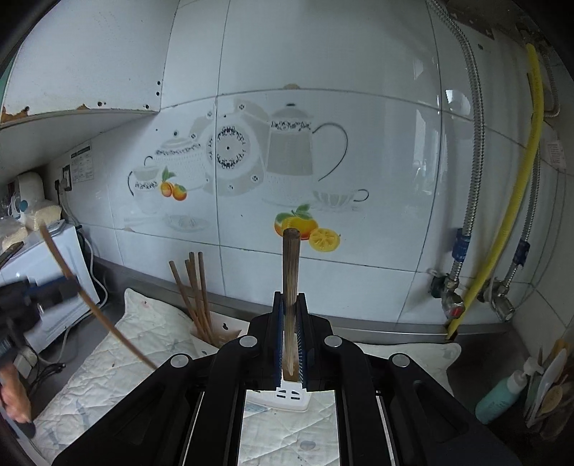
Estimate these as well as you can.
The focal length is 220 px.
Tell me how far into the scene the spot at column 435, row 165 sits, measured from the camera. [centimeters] Depth: 24.1 cm.
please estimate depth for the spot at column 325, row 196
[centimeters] The camera is 29.9 cm from the spot at column 325, row 196.
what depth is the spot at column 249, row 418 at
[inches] It's 10.9 in away.
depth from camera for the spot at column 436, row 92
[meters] Maybe 0.198 m.
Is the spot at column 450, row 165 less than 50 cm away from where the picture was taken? yes
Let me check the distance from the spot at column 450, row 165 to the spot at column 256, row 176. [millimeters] Approximately 286 mm.
